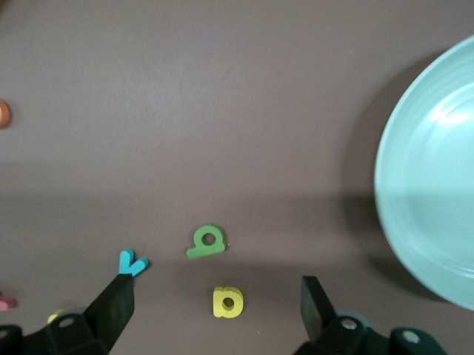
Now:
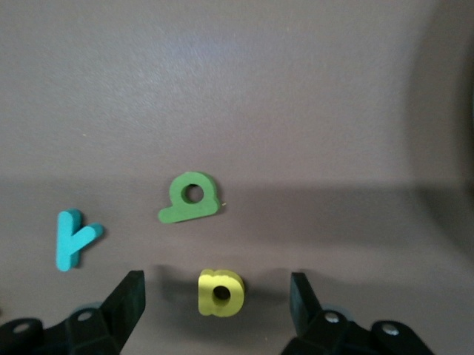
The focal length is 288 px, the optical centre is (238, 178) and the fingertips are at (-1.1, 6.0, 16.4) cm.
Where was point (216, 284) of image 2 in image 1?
[224, 296]
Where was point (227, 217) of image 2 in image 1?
[230, 253]
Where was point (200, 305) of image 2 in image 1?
[214, 310]
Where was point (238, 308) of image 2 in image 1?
[240, 312]
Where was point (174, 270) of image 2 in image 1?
[196, 288]
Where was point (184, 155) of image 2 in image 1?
[202, 213]
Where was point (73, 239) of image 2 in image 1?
[130, 268]
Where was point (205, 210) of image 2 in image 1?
[217, 249]
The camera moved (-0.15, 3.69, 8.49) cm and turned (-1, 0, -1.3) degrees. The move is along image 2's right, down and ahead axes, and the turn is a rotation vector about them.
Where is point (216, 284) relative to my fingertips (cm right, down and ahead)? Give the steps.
In image 1: (224, 296)
Lens distortion: small
Corrected for the turn = (224, 296) rotated by (1, 0, 1.3) degrees = (221, 290)
Shift in y = 290 - 284 = 6 px, too small to triangulate
Estimated depth ≈ 15.5 cm
Right of the camera = (x - centre x) · depth / focal length = (216 - 238) · 15.5 / 288 = -1.2 cm
Down from the camera = (y - centre y) · depth / focal length = (284 - 178) · 15.5 / 288 = 5.7 cm
From the fingertips = (right, down, depth) - fingertips = (-1.2, 5.7, 15.5) - (-1.1, 6.0, 16.4) = (-0.1, -0.3, -0.9) cm
Would the fingertips close on that exact spot? yes
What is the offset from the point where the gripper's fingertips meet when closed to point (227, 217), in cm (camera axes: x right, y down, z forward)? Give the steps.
In image 1: (230, 253)
Lens distortion: small
Corrected for the turn = (230, 253) rotated by (1, 0, 1.3) degrees = (228, 247)
Shift in y = 247 - 217 = 30 px
Pixels from centre = 247 - 178 = 69 px
Depth = (focal length · move down - pixels from centre · move ahead) / shift = (288 · 3.69 - 69 · 8.49) / 30 = (1062.72 - 585.81) / 30 = 476.91 / 30 = 15.9 cm
Right of the camera = (x - centre x) · depth / focal length = (227 - 238) · 15.9 / 288 = -0.6 cm
Down from the camera = (y - centre y) · depth / focal length = (217 - 178) · 15.9 / 288 = 2.2 cm
From the fingertips = (right, down, depth) - fingertips = (-0.6, 2.2, 15.9) - (-1.1, 6.0, 16.4) = (0.5, -3.8, -0.5) cm
Would the fingertips close on that exact spot? no
